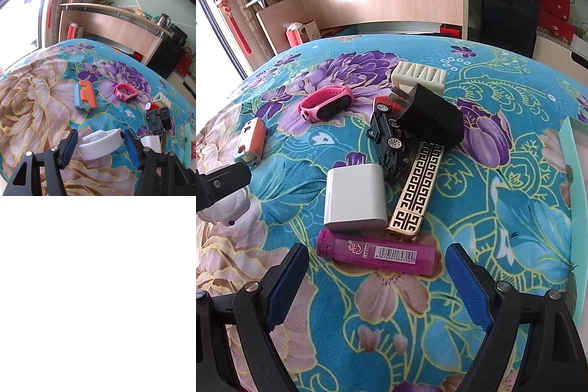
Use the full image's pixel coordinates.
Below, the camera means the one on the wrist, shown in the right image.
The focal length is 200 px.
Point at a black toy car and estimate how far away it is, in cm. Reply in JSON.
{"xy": [390, 141], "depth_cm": 13.7}
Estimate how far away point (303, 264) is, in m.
0.107
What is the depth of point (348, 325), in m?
0.110
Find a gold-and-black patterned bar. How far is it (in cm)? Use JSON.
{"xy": [416, 189], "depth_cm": 13.7}
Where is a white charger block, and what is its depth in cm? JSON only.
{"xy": [355, 196], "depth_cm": 12.9}
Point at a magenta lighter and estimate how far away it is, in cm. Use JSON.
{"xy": [376, 255], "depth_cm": 12.4}
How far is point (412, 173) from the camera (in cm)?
14.5
